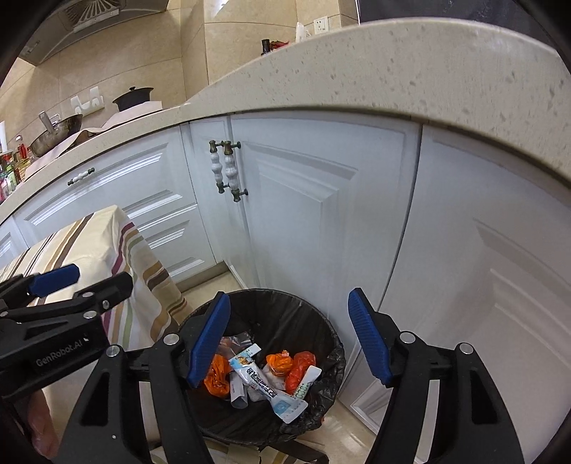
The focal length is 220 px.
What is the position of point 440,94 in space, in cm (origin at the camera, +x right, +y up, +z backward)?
(7.4, 7.1, -7.0)

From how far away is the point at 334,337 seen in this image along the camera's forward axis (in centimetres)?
29.3

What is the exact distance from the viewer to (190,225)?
0.814 metres

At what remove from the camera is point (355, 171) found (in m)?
0.180

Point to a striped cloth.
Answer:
(93,243)

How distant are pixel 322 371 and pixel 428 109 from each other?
340mm

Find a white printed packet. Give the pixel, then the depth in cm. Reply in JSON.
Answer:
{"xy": [266, 384], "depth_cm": 26.6}

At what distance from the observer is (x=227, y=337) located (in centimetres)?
38.2

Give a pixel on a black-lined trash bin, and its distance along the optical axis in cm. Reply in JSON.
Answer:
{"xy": [286, 303], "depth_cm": 37.2}

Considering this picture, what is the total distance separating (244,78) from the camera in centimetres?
20.1

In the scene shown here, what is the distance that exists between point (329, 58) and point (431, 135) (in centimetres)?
8.6

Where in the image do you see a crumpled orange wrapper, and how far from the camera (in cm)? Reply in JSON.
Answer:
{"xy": [218, 375], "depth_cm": 30.1}

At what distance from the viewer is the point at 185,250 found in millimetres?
850

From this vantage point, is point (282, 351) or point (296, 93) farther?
point (282, 351)

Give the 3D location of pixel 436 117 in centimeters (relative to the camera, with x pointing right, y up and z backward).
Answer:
(7.5, 6.2, -7.9)

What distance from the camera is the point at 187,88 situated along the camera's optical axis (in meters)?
0.893

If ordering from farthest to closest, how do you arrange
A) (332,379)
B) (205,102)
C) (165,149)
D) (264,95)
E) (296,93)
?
(165,149)
(205,102)
(332,379)
(264,95)
(296,93)

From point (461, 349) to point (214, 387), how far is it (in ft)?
1.198

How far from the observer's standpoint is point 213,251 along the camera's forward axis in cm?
94.1

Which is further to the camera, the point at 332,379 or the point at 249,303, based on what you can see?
the point at 249,303

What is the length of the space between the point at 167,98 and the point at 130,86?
25.2cm
